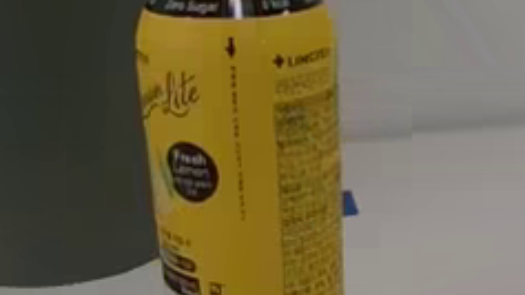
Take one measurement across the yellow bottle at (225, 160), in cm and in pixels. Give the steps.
True size ~ 6.0 cm
Edge pixels: (150, 164), (340, 154)
Apparent size = sqrt((340 - 150)**2 + (164 - 154)**2) = 190 px
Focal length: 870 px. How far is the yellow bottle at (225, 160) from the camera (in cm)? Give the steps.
Depth = focal length * true size / apparent size = 870 * 6.0 / 190 = 27.5 cm
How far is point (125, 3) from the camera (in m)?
0.388
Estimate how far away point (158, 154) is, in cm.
27.0
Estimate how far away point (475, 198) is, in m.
0.528
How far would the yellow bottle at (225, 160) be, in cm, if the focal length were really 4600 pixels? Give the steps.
Depth = focal length * true size / apparent size = 4600 * 6.0 / 190 = 145.3 cm
